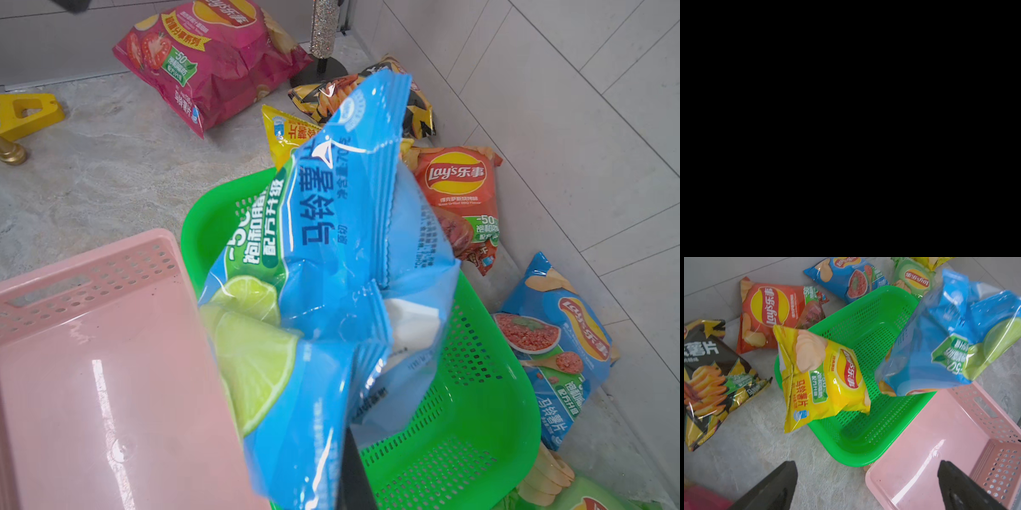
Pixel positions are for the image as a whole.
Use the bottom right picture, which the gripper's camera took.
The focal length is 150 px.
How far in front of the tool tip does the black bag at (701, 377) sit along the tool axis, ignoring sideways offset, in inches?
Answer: 7in
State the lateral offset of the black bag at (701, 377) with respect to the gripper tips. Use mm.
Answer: left: 286mm
